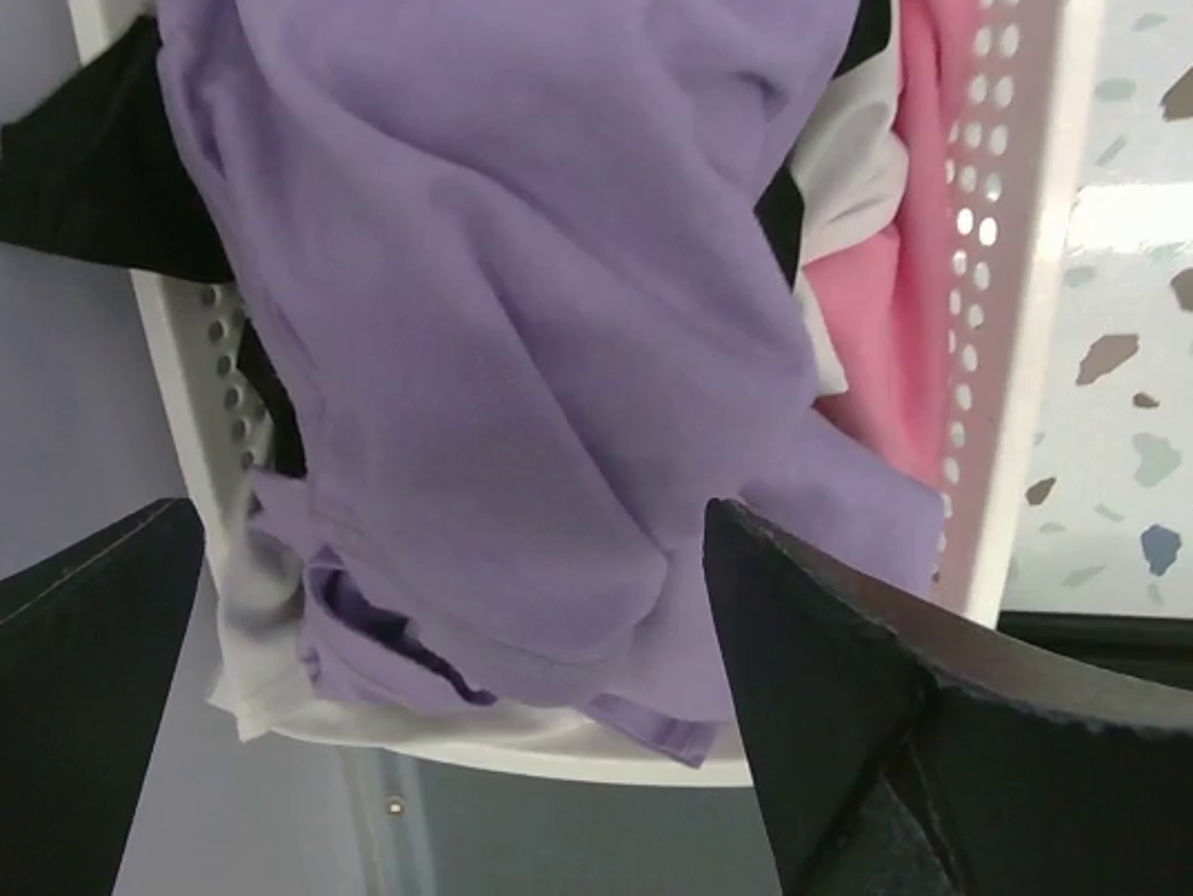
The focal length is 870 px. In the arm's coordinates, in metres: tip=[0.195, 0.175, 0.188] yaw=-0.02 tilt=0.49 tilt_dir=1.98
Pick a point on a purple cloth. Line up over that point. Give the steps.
Purple cloth: at (494, 78)
Spot straight below the gripper: (482, 442)
Gap right in the image ≈ -0.001 m
Gap up in the image ≈ 0.068 m
Image right, in the arm's axes = (cos(yaw), sin(yaw)) = (cos(-0.02), sin(-0.02)) = (1.000, -0.020)
Image up, in the arm's axes = (-sin(yaw), cos(yaw)) = (0.020, 1.000)
Move = gap right * image right + gap up * image up = -0.001 * (1.000, -0.020) + 0.068 * (0.020, 1.000) = (0.000, 0.068) m
Target = tip + move = (0.195, 0.175) + (0.000, 0.068) = (0.195, 0.243) m
Length of the move = sqrt(0.000^2 + 0.068^2) = 0.068 m
Lined up to begin with (within 0.02 m)? 0.068 >= 0.02, so no
